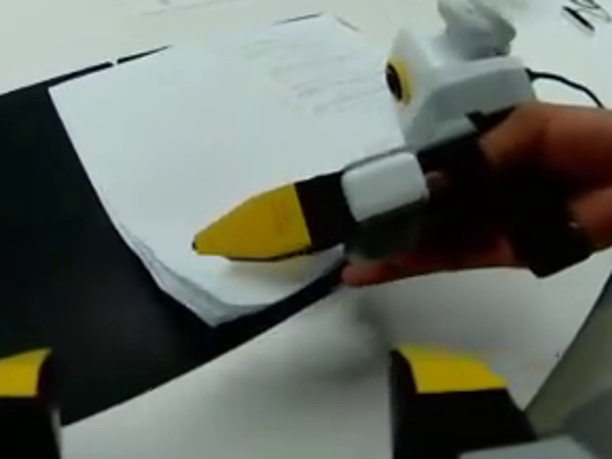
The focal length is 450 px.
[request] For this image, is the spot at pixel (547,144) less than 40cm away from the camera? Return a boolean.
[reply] true
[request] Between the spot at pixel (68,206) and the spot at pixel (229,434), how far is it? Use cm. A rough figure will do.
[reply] I'd say 19cm.
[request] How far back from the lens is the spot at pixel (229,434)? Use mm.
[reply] Estimated at 218mm.
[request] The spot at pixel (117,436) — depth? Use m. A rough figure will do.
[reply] Estimated at 0.20m.
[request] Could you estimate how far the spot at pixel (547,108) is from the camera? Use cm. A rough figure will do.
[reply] It's 19cm away.
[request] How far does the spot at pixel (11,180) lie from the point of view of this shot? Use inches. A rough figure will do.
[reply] The depth is 11in.
